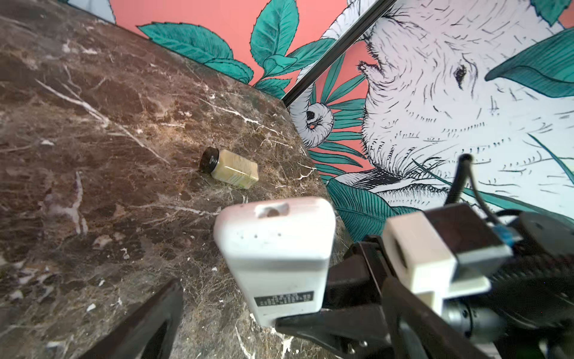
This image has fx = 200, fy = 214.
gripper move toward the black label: Right by 0.013 m / down by 0.031 m / forward by 0.017 m.
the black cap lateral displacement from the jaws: Left by 0.114 m.
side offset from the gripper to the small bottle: Left by 0.085 m.
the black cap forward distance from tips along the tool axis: 0.252 m.
